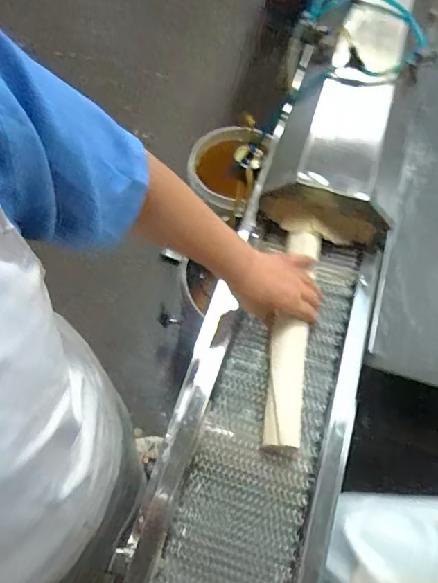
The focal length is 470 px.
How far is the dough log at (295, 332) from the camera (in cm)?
65.4
